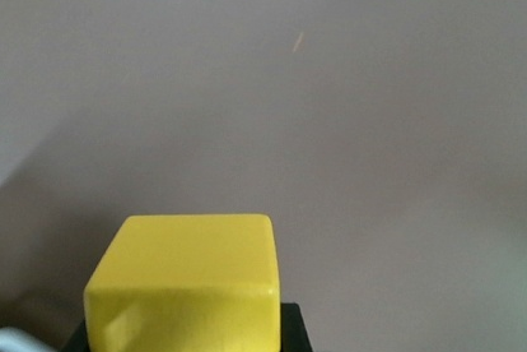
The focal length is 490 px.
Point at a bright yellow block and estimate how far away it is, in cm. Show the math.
Location: (181, 292)
Opposite edges: (89, 333), (279, 330)
Size in the image = sqrt((279 - 89)**2 + (333 - 330)**2) = 190 px
Real size ~ 4.7 cm
Distance = focal length * real size / size in the image = 490 * 4.7 / 190 = 12.1 cm
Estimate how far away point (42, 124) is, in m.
0.47
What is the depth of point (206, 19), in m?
0.47
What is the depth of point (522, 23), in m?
0.51
